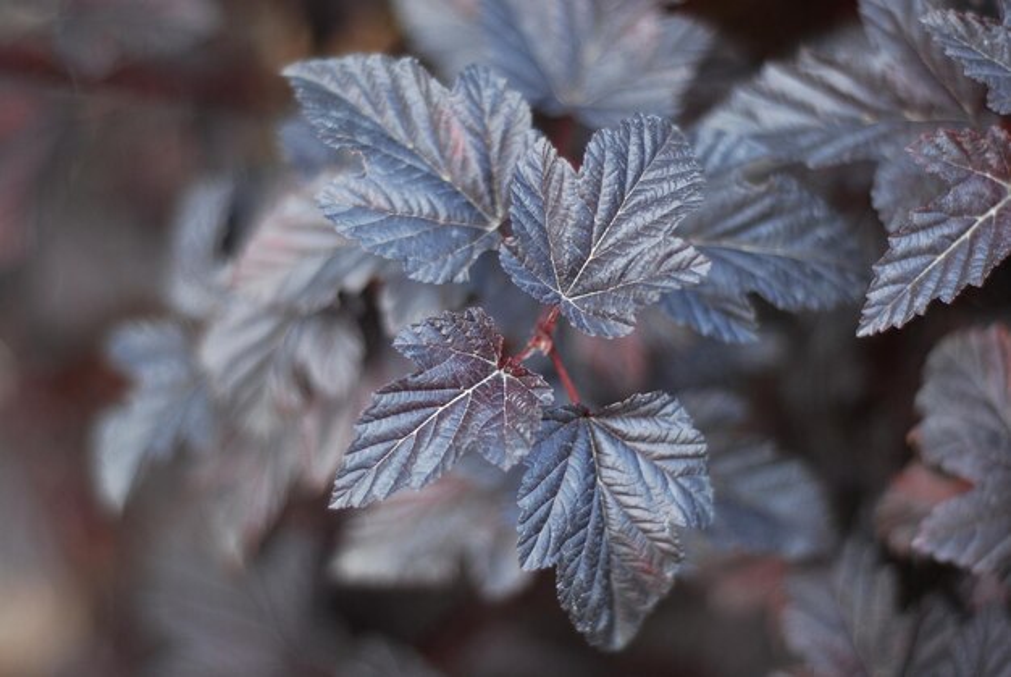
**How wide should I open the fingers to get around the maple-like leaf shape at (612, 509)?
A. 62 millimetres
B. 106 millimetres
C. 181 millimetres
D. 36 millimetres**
D.

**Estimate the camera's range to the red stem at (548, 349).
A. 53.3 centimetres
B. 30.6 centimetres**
B.

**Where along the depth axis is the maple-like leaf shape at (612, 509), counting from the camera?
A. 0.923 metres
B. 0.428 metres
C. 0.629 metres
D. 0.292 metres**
D.

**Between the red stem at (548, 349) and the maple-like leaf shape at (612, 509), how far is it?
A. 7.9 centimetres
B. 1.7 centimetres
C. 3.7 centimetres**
C.

